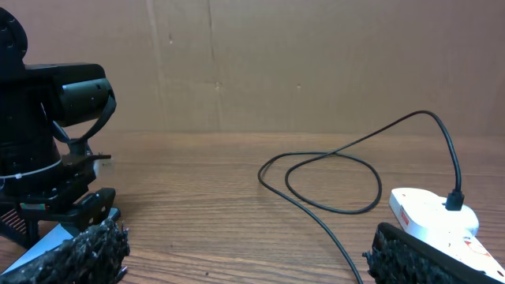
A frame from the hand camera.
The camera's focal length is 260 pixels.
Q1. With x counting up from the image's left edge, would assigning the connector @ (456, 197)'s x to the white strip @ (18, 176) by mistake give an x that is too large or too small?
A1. too large

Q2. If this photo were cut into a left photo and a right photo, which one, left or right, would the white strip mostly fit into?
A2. left

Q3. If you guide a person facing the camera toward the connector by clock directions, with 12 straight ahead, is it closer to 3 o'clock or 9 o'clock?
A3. 9 o'clock

